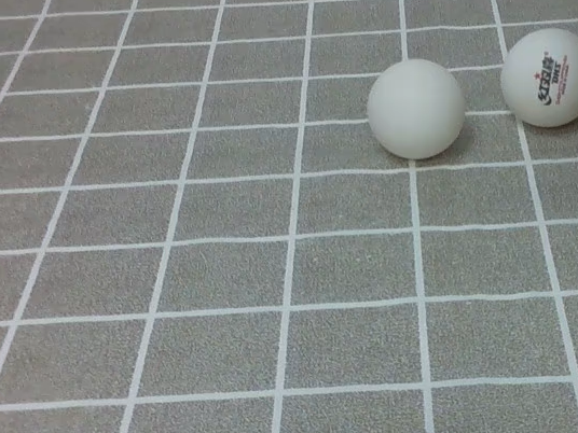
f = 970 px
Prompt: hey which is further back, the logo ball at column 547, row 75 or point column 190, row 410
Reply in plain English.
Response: Looks like the logo ball at column 547, row 75.

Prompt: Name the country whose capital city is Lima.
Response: Lima is the capital of Peru.

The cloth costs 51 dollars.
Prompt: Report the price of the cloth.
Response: 51 dollars

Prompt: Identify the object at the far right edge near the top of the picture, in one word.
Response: Ball

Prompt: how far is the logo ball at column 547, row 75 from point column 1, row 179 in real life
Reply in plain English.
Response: Best guess: 22.4 centimeters.

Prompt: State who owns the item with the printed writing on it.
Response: The photo doesn't show who owns it, so I can't tell.

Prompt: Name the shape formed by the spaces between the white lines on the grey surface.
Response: Four-sided, roughly rectangular

